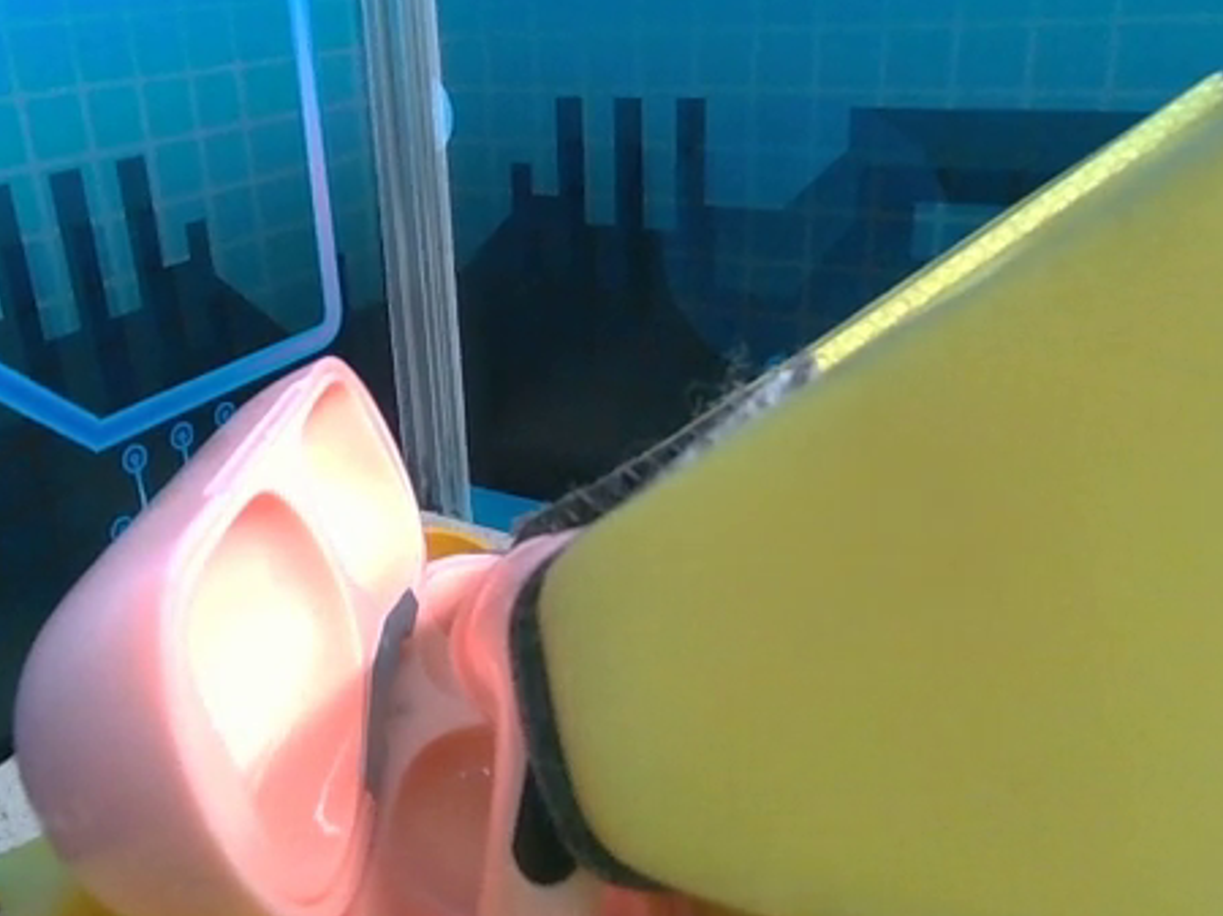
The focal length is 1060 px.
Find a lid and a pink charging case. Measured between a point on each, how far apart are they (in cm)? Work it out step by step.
Lid: at (199, 675), depth ≈ 6.6 cm
Pink charging case: at (205, 781), depth ≈ 6.3 cm
Gap across the image ≈ 0.6 cm
Depth gap = 6.6 - 6.3 = 0.3 cm
Total distance = sqrt(gap across the image^2 + depth gap^2) = sqrt(0.6^2 + 0.3^2) = 0.7 cm
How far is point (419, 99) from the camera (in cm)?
73.6
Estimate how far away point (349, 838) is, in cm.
7.2
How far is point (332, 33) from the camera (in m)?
0.707
